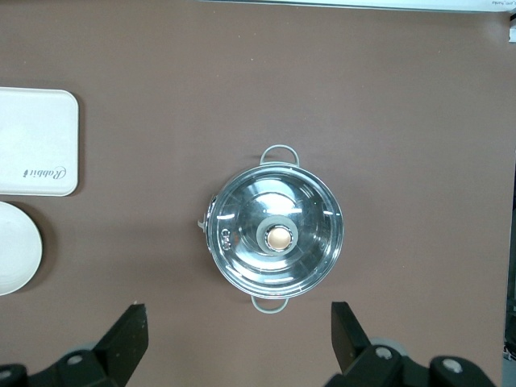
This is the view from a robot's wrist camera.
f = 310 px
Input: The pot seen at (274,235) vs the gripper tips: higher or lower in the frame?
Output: Higher.
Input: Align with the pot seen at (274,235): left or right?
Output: Right.
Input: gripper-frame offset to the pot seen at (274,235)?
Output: 3.7 cm to the right / 4.6 cm down / 33.6 cm forward.
